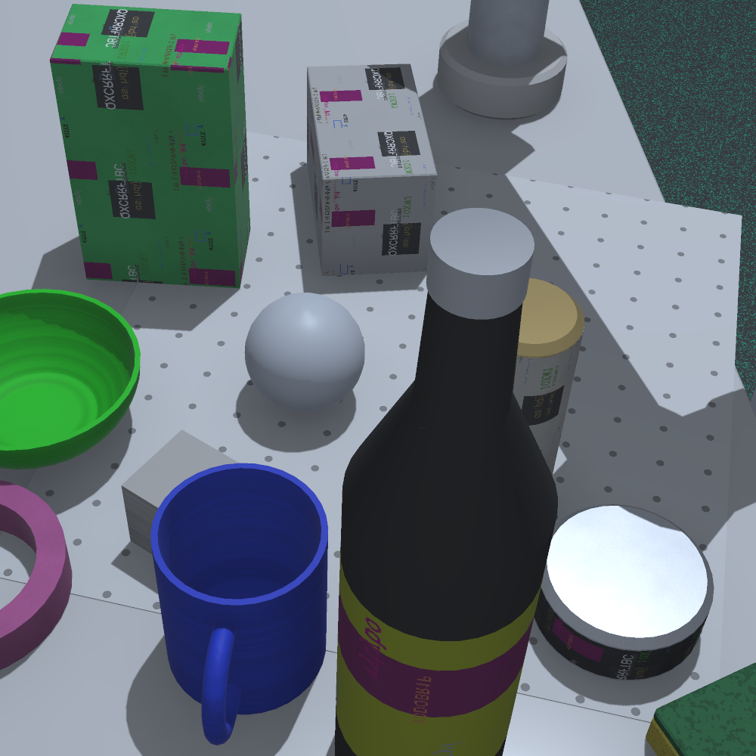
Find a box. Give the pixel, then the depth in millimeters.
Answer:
(369,169), 755 millimeters

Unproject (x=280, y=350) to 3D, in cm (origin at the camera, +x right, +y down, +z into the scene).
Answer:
(-5.2, -1.5, 67.7)

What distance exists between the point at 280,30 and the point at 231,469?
0.530 meters

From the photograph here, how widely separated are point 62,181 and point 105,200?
13.0cm

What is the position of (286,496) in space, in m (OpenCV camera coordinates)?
(-0.042, 0.054, 0.583)

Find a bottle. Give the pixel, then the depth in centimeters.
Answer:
(446, 518), 41.3 centimeters

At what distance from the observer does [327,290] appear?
79.4 cm

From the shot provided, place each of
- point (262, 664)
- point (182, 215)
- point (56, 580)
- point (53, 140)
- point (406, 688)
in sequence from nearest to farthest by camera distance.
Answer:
point (406, 688), point (262, 664), point (56, 580), point (182, 215), point (53, 140)

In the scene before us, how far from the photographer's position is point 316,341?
67.6 cm

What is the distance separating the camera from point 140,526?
638 mm

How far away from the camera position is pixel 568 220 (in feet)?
2.794

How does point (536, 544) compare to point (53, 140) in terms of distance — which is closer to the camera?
point (536, 544)

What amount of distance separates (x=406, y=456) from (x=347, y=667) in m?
0.126

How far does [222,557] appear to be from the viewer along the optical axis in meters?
0.621

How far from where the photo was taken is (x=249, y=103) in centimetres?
93.2

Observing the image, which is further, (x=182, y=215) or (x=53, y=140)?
(x=53, y=140)

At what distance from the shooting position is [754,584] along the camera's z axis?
2.143 feet

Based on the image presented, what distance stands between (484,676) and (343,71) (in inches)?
18.68

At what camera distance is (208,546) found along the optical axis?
24.00 inches
